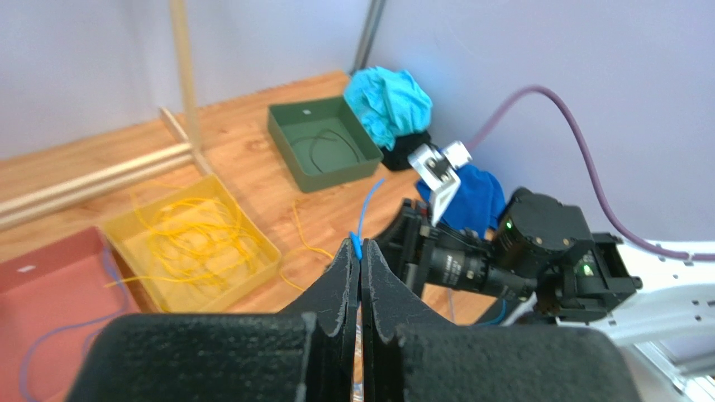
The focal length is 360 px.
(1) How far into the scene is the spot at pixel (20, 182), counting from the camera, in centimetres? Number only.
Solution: 58.8
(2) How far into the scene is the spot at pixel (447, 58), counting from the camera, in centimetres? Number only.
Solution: 82.4
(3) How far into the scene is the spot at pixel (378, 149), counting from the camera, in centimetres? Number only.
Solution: 77.6
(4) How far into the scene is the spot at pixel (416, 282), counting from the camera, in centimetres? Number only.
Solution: 34.3
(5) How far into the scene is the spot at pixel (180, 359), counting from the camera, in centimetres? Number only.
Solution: 3.0
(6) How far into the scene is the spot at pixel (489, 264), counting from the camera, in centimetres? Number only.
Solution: 34.3
